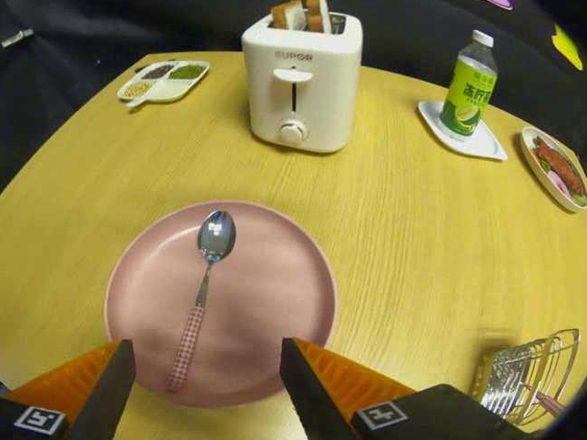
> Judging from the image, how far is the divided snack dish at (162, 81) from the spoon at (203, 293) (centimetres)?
48.5 centimetres.
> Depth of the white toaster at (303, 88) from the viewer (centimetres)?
28.7 centimetres.
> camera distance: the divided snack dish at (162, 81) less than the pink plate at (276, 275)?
No.
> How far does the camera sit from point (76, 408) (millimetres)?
58 millimetres.
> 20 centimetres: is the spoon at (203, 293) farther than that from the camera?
Yes.
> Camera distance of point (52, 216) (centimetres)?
30.0 centimetres.
